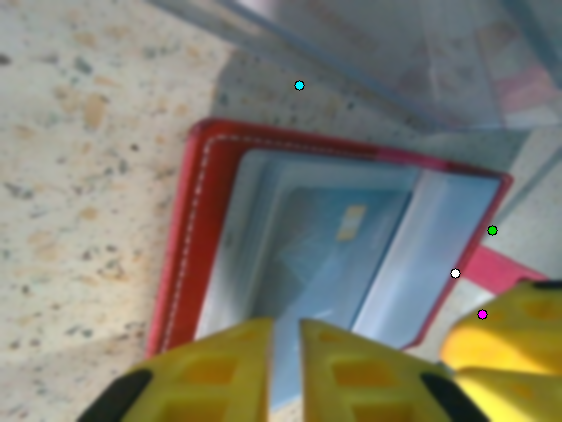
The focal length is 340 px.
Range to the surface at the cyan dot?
It's 7.9 centimetres away.
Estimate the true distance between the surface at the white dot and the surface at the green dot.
That's roughly 5.3 centimetres.
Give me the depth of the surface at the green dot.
Approximately 20.2 centimetres.
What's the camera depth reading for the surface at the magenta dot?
Its depth is about 10.8 centimetres.
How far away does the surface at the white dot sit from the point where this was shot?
It's roughly 17.1 centimetres from the lens.
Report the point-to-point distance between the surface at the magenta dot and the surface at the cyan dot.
Approximately 9.1 centimetres.
